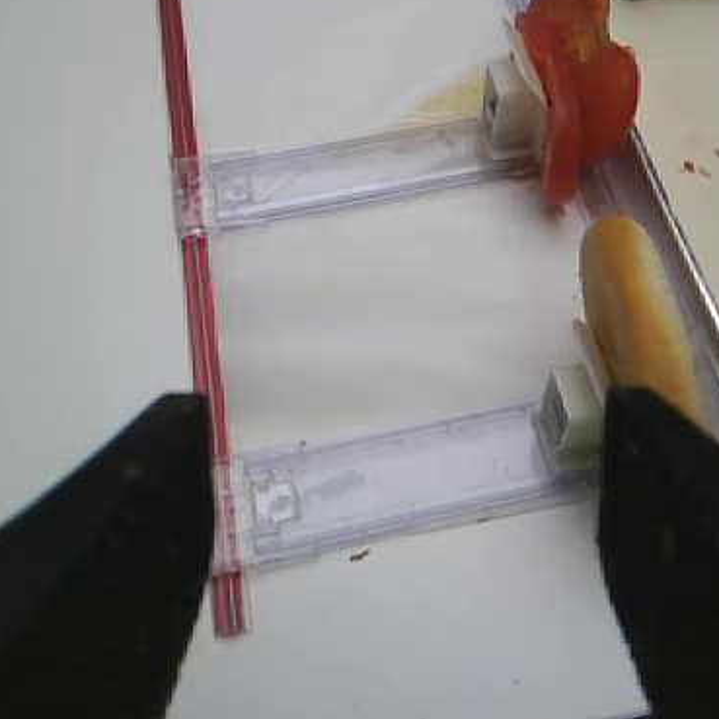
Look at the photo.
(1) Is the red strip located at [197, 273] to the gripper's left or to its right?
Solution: left
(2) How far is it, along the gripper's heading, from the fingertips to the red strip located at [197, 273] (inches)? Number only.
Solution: 9.9
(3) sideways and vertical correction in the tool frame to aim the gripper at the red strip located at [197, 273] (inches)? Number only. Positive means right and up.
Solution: -3.2, -3.3
